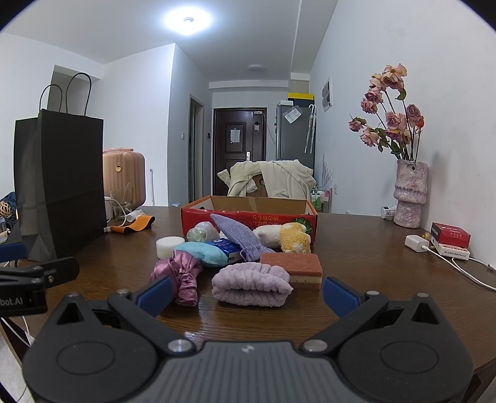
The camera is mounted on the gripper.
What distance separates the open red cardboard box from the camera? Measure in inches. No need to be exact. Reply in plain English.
The open red cardboard box sits about 21 inches away.
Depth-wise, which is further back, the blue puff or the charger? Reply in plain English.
The charger is deeper.
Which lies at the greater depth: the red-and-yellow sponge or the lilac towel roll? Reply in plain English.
That would be the red-and-yellow sponge.
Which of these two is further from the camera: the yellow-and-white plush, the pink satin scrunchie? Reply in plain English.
The yellow-and-white plush sits farther back.
